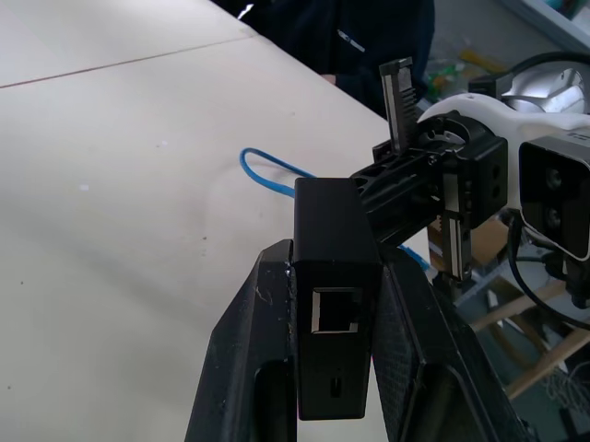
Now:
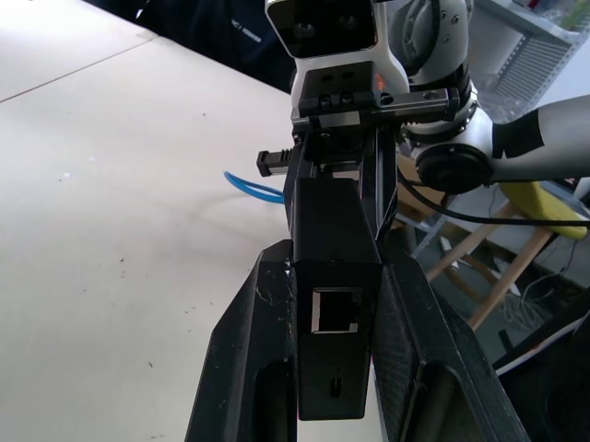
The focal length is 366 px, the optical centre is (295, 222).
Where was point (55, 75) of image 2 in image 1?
[166, 50]
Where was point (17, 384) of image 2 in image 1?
[90, 341]
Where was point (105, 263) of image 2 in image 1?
[187, 238]
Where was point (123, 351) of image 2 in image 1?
[192, 332]
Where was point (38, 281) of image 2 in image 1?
[123, 240]
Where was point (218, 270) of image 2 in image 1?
hidden
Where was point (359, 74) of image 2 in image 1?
moved
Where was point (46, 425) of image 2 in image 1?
[110, 392]
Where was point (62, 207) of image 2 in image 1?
[154, 173]
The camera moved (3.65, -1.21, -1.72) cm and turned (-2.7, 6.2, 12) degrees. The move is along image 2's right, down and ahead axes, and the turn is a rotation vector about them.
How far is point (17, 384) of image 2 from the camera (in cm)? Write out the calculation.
In image 1: (90, 341)
Lens distortion: small
Without the rotation = (90, 341) rotated by (2.7, -6.2, -12) degrees = (69, 375)
Shift in x = 69 - 17 = 52 px
Pixels from centre = 69 - 295 = -226 px
Depth = (focal length * move right - pixels from centre * move ahead) / shift = (366 * 3.65 - (-226) * (-1.72)) / 52 = (1335.9 - 388.72) / 52 = 947.18 / 52 = 18.2 cm
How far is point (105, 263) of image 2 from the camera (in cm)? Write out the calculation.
In image 1: (187, 238)
Lens distortion: small
Without the rotation = (187, 238) rotated by (2.7, -6.2, -12) degrees = (147, 248)
Shift in x = 147 - 105 = 42 px
Pixels from centre = 147 - 295 = -148 px
Depth = (focal length * move right - pixels from centre * move ahead) / shift = (366 * 3.65 - (-148) * (-1.72)) / 42 = (1335.9 - 254.56) / 42 = 1081.34 / 42 = 25.7 cm
